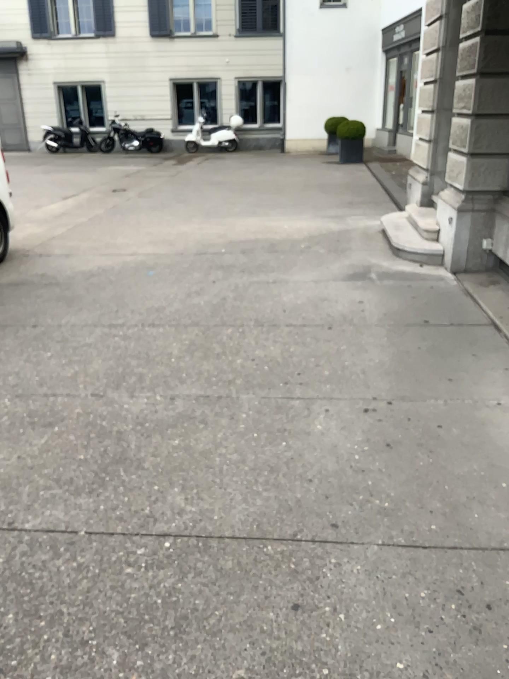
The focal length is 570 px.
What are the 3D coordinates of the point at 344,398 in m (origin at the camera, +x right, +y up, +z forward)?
(0.51, -0.37, 3.20)

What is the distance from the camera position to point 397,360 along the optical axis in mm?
3639

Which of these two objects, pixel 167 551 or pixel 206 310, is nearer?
pixel 167 551

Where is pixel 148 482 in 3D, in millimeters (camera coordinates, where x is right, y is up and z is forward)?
(-464, -666, 2523)

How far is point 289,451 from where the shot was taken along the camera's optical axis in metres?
2.72

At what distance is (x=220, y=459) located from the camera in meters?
2.68

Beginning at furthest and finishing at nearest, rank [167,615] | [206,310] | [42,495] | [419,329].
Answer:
[206,310]
[419,329]
[42,495]
[167,615]

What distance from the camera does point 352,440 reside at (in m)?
2.79

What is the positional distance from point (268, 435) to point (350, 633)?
1.20m

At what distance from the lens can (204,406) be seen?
10.4 ft

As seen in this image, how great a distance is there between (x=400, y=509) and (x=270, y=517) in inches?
20.6

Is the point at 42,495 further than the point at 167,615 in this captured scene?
Yes

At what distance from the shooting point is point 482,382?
3.31 metres

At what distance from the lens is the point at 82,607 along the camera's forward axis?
6.22 feet

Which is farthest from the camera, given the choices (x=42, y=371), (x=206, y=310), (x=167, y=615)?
(x=206, y=310)

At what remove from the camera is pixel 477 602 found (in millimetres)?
1859

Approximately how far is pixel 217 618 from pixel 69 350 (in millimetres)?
2605

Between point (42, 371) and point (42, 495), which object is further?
point (42, 371)

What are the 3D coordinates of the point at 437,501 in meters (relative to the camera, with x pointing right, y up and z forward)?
(0.75, -0.69, 2.33)

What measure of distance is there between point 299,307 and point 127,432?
2.10 m

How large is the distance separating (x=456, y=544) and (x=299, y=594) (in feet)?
2.07

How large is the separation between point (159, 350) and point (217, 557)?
206 cm

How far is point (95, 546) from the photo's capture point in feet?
7.09
